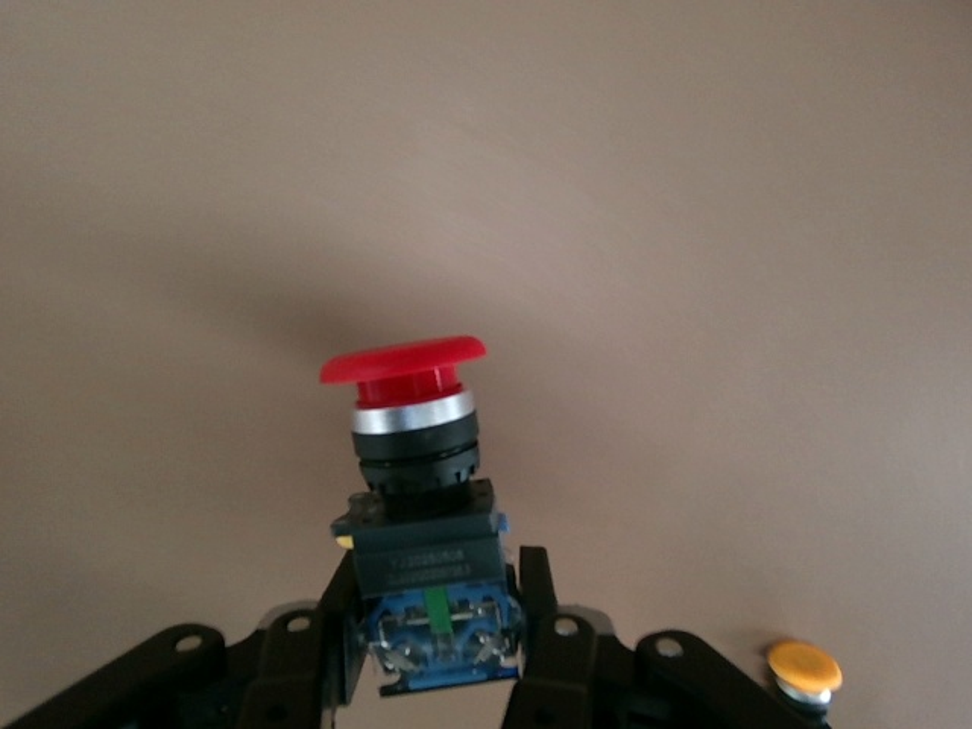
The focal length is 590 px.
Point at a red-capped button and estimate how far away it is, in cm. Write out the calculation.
Position in the image: (410, 372)
Edge pixels: (400, 346), (409, 402)
Apparent span = √((409 - 400)² + (402 - 346)²) = 57 px
True span ≈ 1.3 cm
Distance from the camera = focal length · true span / apparent span = 590 · 1.3 / 57 = 13.5 cm
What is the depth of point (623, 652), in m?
0.117
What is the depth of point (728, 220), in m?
0.318
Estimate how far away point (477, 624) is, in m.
0.132
